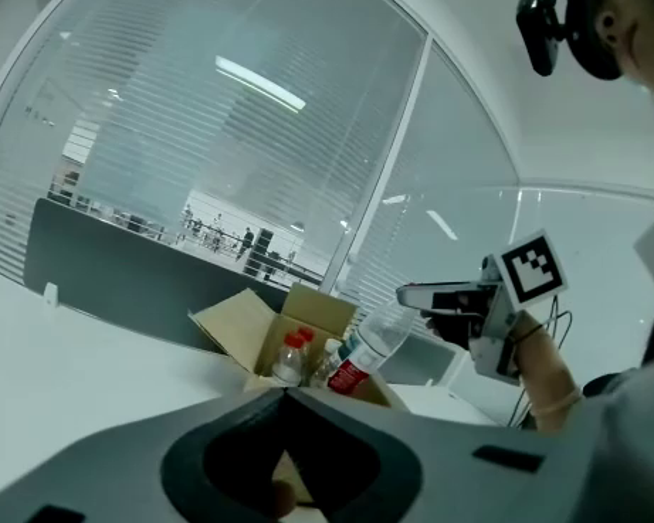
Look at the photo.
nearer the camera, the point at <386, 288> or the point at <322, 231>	the point at <322, 231>
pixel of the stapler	not in frame
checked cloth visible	no
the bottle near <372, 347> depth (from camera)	27.9 centimetres
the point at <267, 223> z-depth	59.2 centimetres
